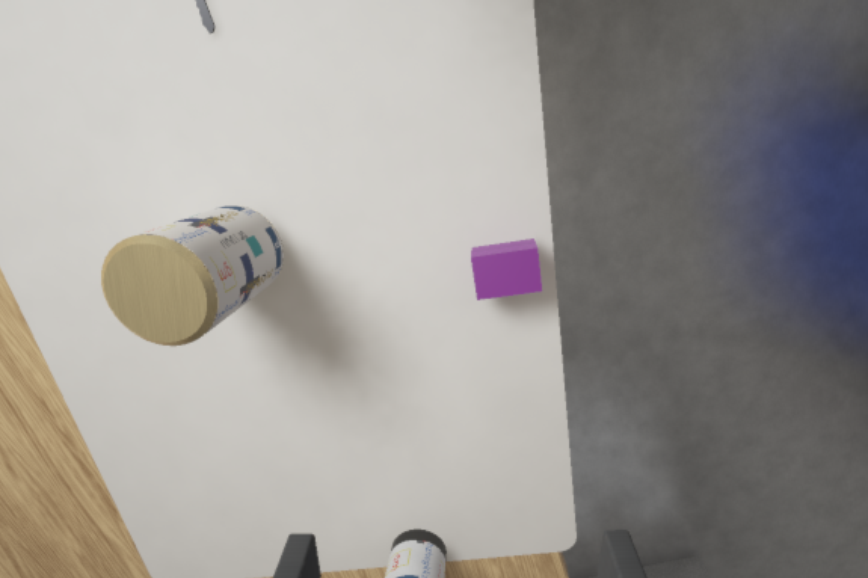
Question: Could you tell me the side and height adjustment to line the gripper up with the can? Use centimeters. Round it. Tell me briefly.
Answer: Go 15 cm left and 2 cm up.

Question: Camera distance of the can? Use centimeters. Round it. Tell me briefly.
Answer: Somewhere near 31 cm.

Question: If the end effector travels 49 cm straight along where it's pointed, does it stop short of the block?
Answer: no

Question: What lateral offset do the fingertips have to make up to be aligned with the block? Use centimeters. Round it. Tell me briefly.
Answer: Close to 3 cm right.

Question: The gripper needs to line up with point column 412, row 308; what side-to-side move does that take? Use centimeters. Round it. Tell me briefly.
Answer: I'd say 4 cm left.

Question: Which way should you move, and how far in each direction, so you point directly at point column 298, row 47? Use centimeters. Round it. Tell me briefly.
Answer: Just 11 cm left and 14 cm up.

